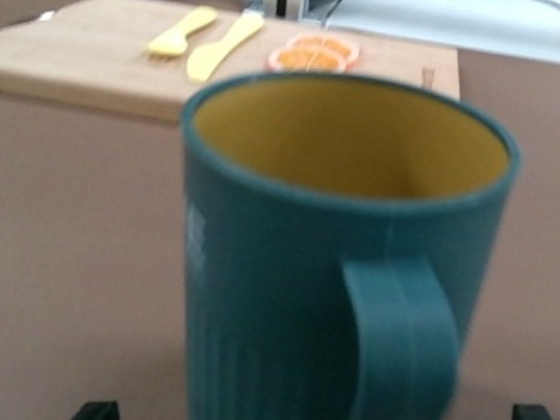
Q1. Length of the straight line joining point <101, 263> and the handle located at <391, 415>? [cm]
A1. 17.1 cm

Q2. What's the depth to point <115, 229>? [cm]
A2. 29.1 cm

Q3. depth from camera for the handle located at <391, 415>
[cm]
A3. 12.3 cm

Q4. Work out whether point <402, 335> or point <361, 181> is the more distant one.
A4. point <361, 181>

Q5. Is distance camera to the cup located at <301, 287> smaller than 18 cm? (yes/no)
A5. yes

